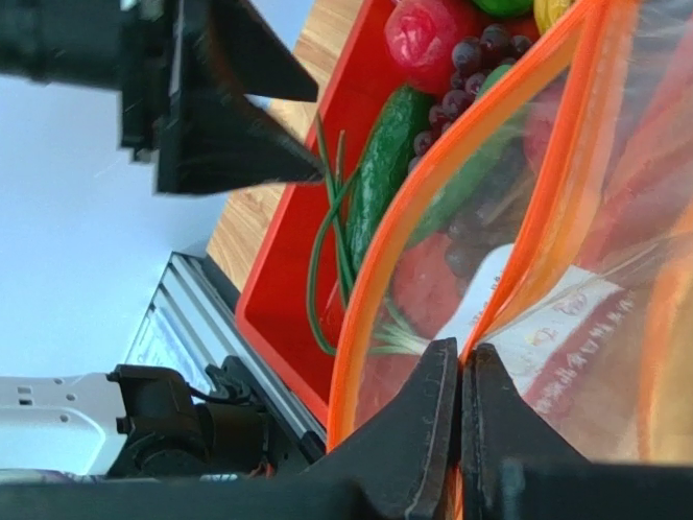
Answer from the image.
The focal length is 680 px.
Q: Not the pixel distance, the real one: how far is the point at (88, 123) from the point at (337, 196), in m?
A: Best guess: 0.332 metres.
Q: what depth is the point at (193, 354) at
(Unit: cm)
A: The depth is 78.0 centimetres.
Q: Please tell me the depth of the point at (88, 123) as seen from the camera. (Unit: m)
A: It's about 0.747 metres away.
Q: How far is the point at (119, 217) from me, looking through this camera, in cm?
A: I'd estimate 81.6 centimetres.
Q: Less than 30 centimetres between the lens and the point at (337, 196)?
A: no
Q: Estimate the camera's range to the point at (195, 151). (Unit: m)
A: Close to 0.339 metres.
